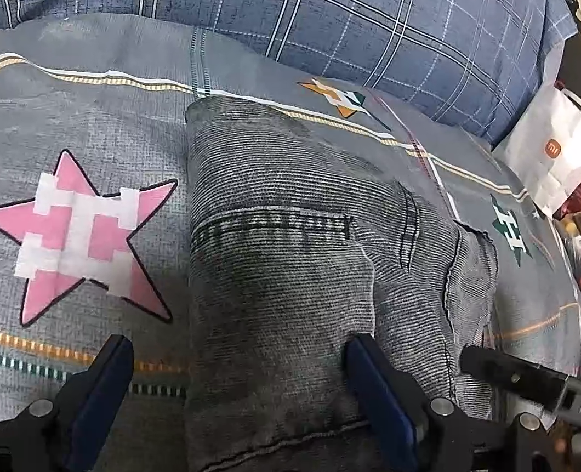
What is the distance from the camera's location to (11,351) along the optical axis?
10.1 centimetres

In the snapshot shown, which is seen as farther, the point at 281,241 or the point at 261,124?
the point at 261,124

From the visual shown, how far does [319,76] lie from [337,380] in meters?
0.429

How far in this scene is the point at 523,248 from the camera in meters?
0.393

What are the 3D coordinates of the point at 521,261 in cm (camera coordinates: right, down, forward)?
(30.9, 2.9, 36.9)

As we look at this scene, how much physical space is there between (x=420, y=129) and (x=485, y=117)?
0.937 feet

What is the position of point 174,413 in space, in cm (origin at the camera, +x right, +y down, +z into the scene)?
(-4.8, 7.7, 12.5)

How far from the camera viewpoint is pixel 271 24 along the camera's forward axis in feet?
1.172

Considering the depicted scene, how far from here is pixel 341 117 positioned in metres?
0.331

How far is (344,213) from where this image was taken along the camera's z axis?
14.4 cm

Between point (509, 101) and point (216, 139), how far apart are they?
2.260 ft

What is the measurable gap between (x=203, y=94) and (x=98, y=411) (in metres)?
0.242

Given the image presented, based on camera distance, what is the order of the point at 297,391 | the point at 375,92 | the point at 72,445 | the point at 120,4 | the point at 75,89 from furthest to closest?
1. the point at 375,92
2. the point at 120,4
3. the point at 75,89
4. the point at 297,391
5. the point at 72,445

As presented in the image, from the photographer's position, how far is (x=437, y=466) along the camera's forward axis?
0.191 ft

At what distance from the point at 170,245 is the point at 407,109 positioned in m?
0.426

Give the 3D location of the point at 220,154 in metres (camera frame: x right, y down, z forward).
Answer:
(-0.030, -0.036, 0.144)

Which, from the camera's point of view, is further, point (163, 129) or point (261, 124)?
point (163, 129)

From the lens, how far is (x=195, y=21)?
1.065ft

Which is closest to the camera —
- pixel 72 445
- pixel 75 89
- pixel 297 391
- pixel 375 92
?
pixel 72 445

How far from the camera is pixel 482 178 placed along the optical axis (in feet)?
1.432

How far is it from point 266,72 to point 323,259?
0.869 ft

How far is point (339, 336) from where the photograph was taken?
11.9 centimetres

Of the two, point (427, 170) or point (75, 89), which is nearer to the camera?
point (75, 89)
